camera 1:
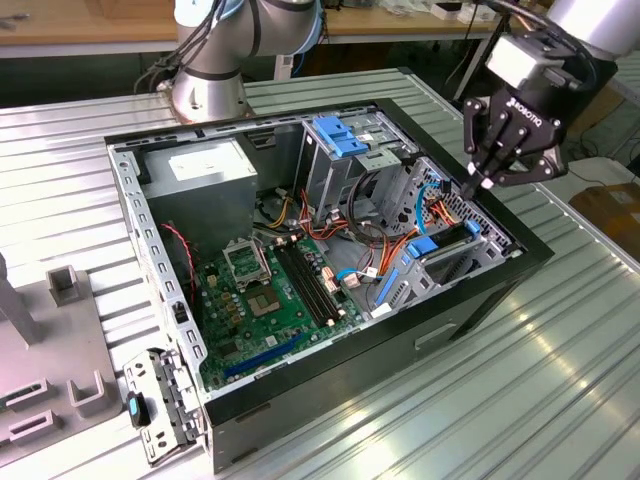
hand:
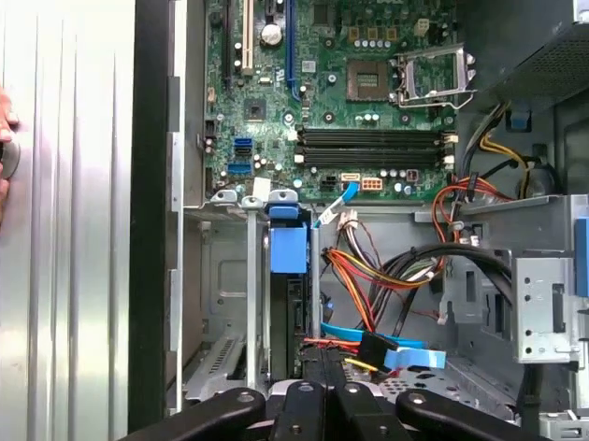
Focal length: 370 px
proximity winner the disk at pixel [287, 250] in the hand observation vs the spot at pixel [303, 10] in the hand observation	The disk at pixel [287, 250] in the hand observation
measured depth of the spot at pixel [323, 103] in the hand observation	14.4 in
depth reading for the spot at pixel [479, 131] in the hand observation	14.2 in
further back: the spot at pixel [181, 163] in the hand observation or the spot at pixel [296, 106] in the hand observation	The spot at pixel [296, 106] in the hand observation
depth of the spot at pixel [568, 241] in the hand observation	8.6 in
